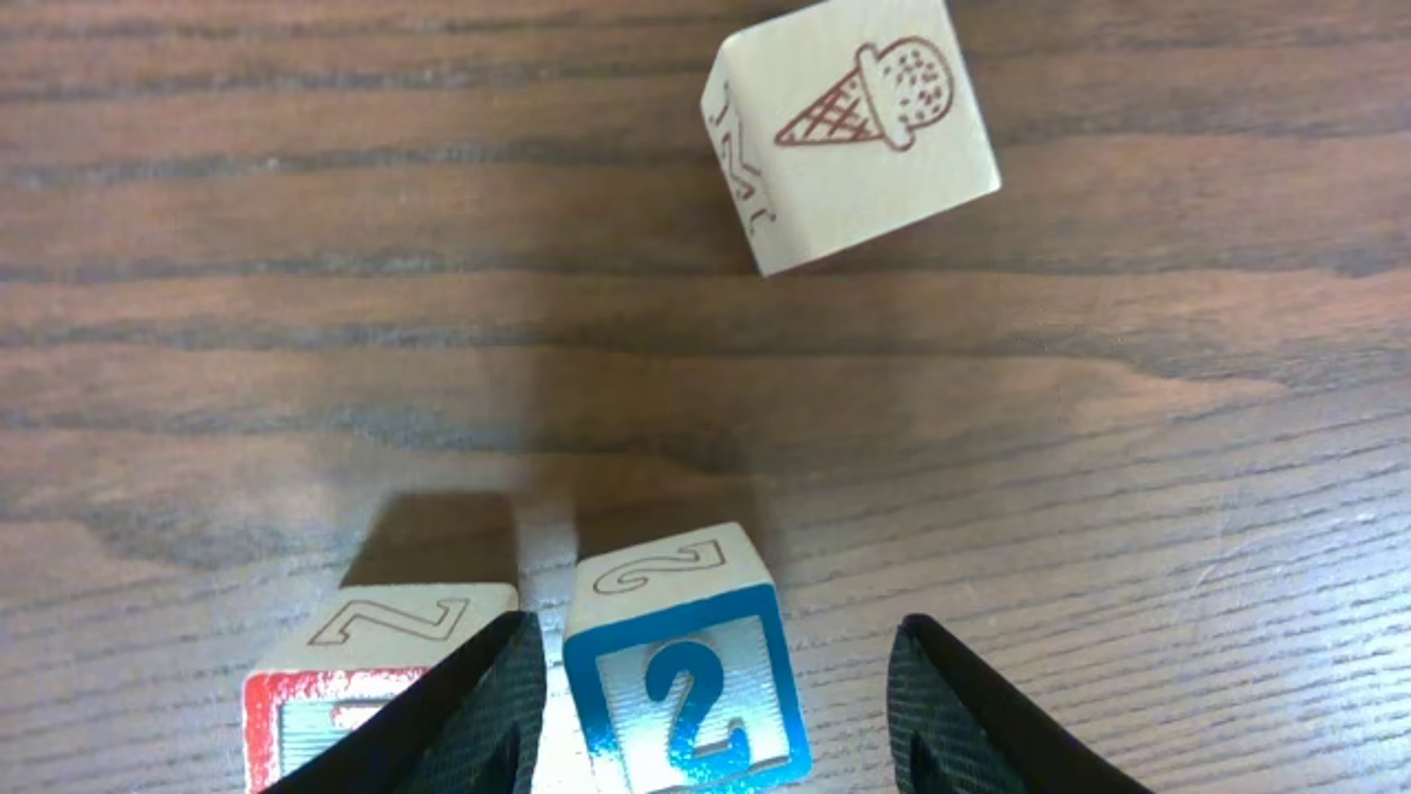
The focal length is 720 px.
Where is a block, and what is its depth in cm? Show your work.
Pixel: (677, 669)
Edge pixels: (573, 698), (785, 645)
Apparent span = √((785 - 573)² + (698 - 645)²) = 219 px
Physical span ≈ 2.9 cm
Distance = focal length · physical span / apparent span = 720 · 2.9 / 219 = 9.5 cm
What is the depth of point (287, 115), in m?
0.110
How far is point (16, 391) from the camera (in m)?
0.109
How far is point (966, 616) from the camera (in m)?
0.132
